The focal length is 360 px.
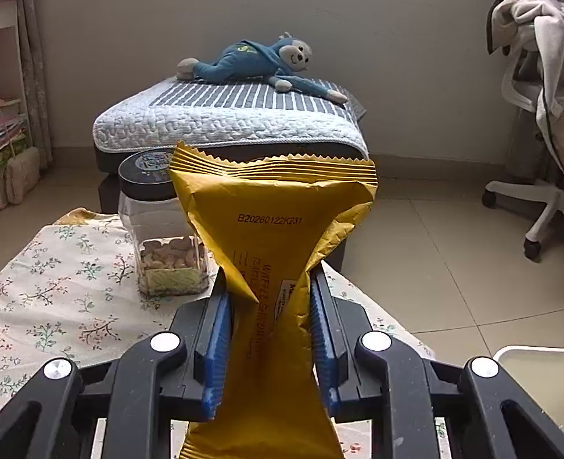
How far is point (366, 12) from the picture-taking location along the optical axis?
1.01 m

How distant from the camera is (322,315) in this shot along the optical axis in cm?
9.4

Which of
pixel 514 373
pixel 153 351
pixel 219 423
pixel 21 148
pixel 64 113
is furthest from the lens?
pixel 64 113

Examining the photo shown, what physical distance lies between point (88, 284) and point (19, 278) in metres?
0.12

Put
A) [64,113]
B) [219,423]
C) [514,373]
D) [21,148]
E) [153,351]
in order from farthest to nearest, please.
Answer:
1. [64,113]
2. [21,148]
3. [514,373]
4. [219,423]
5. [153,351]

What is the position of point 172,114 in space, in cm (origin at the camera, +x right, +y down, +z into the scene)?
(-21.8, -22.3, 66.0)

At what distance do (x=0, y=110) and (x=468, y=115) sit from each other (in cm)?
173.0

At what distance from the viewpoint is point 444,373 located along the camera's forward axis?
76 mm

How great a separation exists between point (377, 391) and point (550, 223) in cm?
143.4

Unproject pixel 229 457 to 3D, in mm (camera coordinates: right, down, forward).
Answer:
(-17, 77, 102)

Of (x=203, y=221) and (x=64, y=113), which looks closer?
(x=203, y=221)

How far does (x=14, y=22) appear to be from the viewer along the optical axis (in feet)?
2.76

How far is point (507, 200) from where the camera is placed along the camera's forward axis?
1.20 metres

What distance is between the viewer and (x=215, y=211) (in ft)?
0.37

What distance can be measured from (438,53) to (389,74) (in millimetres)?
211

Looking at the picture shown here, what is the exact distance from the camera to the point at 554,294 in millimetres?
798

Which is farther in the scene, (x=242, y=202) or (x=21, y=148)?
(x=21, y=148)

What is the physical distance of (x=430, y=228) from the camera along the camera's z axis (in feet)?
3.49

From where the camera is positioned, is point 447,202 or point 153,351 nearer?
point 153,351

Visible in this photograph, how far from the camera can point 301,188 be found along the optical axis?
0.12 meters

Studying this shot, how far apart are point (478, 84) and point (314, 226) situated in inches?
54.19

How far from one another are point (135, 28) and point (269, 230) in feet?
4.04

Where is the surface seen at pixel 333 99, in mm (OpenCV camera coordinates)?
(120, -293, 776)
